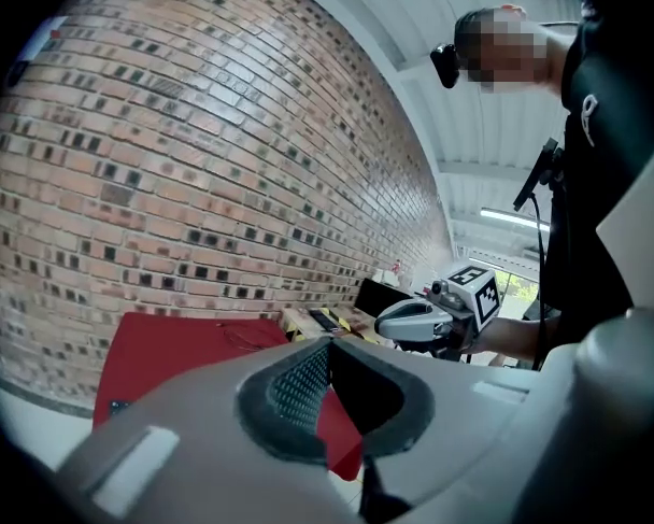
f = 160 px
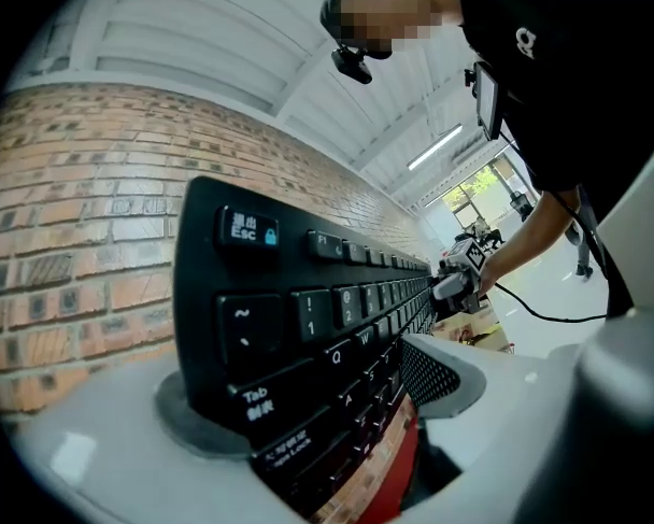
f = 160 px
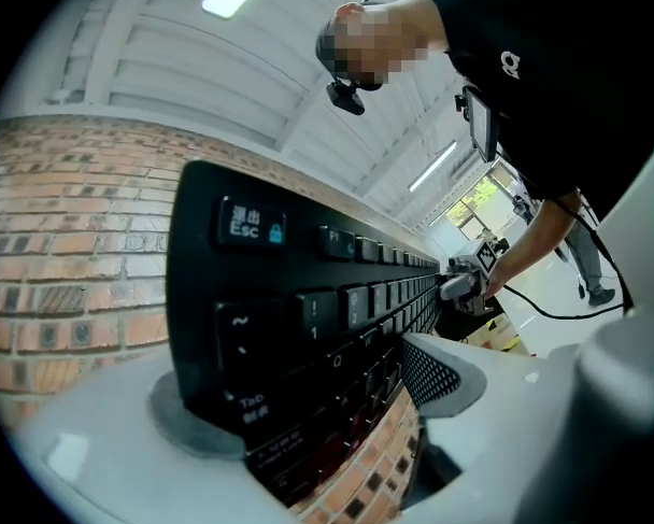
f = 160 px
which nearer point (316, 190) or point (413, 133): point (316, 190)
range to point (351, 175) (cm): 226.9
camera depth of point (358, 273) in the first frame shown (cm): 115.9
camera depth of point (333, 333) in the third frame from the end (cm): 73.0
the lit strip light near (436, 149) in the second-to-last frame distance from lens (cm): 217.6
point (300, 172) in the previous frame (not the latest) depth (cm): 81.4
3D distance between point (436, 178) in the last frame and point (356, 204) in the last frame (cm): 325.8
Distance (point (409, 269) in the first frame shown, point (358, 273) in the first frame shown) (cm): 108.5
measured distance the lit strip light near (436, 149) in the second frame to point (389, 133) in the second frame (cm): 100.2
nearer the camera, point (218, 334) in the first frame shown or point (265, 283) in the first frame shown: point (218, 334) in the first frame shown
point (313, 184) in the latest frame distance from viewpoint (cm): 122.6
